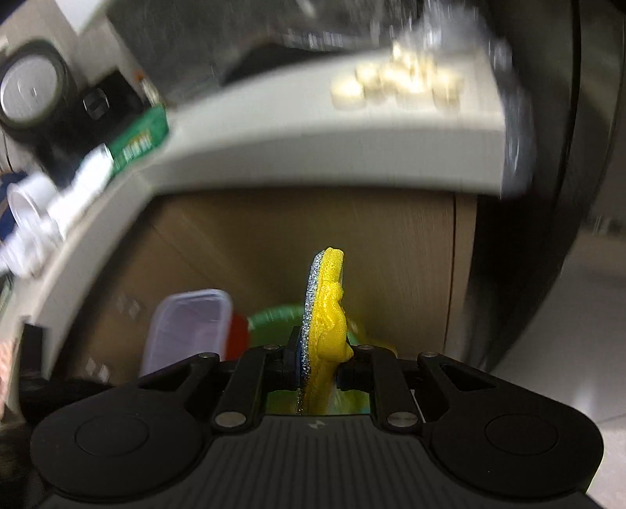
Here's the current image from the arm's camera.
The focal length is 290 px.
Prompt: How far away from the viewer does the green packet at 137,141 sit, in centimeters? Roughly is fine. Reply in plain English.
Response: Roughly 34 centimeters.

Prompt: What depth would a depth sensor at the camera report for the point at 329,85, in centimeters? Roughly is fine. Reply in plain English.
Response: The point at 329,85 sits about 23 centimeters away.

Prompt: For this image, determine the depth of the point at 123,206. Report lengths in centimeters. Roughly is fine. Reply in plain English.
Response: Depth: 33 centimeters.

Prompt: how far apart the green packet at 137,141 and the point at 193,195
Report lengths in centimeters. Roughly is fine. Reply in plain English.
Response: Approximately 13 centimeters.

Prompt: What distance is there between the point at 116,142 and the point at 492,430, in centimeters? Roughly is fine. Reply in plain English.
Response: ~54 centimeters

